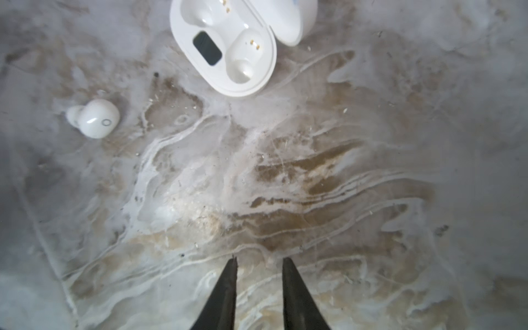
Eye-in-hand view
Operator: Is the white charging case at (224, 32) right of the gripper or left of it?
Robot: left
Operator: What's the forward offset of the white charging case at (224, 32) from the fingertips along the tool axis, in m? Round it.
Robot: 0.05m
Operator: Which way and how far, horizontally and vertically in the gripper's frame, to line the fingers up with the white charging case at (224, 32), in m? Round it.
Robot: left by 0.02m, then up by 0.10m
